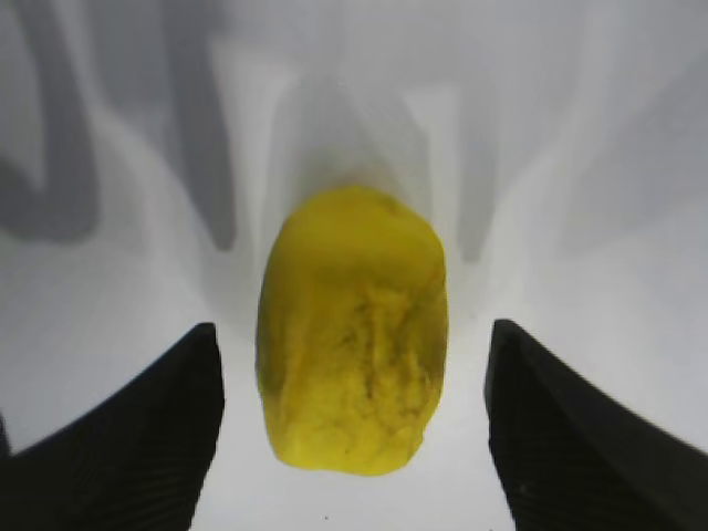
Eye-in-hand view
camera range to the lemon at column 352, row 332: 11 centimeters
the lemon at column 352, row 332 - width: 4 centimeters
est. length of the lemon at column 352, row 332: 6 centimeters
